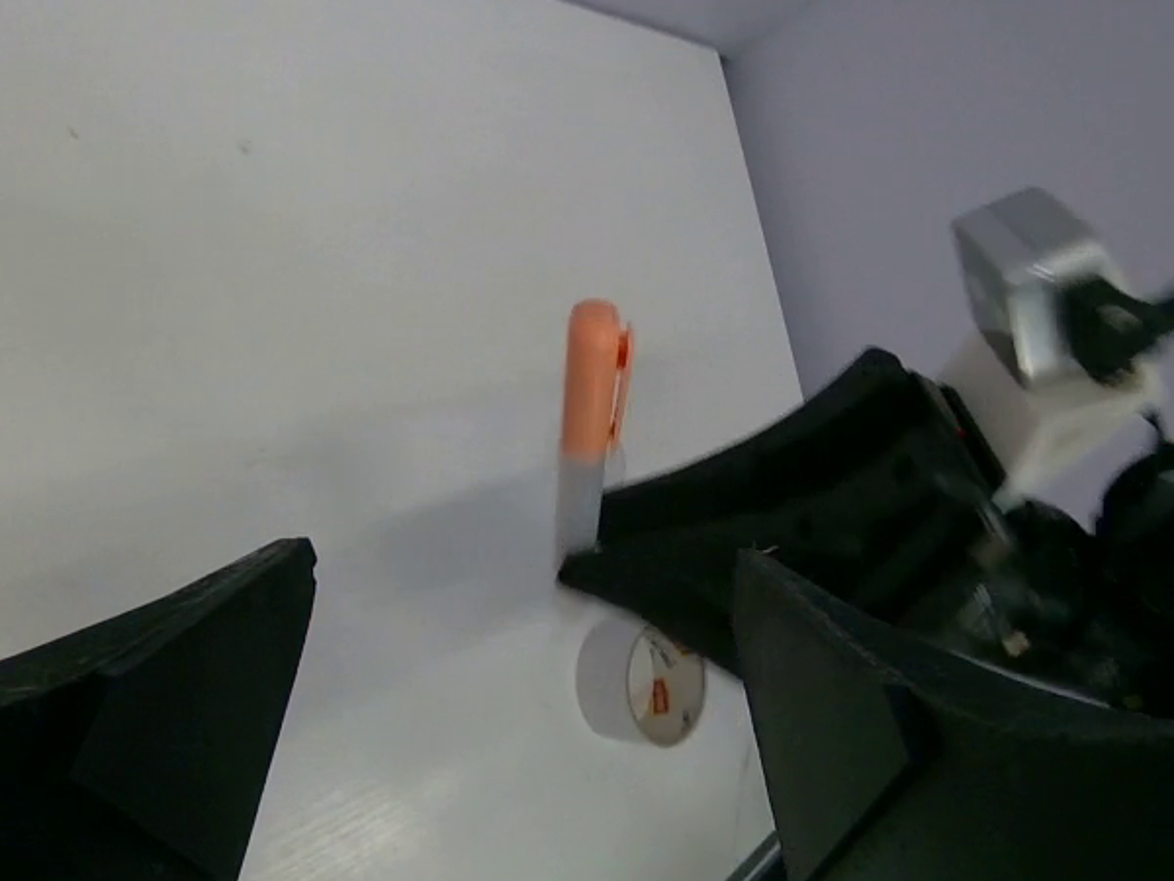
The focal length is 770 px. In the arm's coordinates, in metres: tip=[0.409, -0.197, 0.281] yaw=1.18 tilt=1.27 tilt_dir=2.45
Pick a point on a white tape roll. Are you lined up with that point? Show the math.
White tape roll: at (646, 674)
Spot straight below the gripper: (131, 627)
Error right in the image ≈ 0.342 m
Error up in the image ≈ -0.015 m
Image right, in the arm's axes = (cos(yaw), sin(yaw)) = (cos(1.18), sin(1.18)) = (0.381, 0.925)
Image up, in the arm's axes = (-sin(yaw), cos(yaw)) = (-0.925, 0.381)
Move = error right · image right + error up · image up = 0.342 · (0.381, 0.925) + (-0.015) · (-0.925, 0.381) = (0.144, 0.311) m
New position = tip + move = (0.409, -0.197) + (0.144, 0.311) = (0.553, 0.114) m
Length of the move = √(0.144² + 0.311²) = 0.343 m
Lined up (within 0.02 m)? 0.343 ≥ 0.02, so no
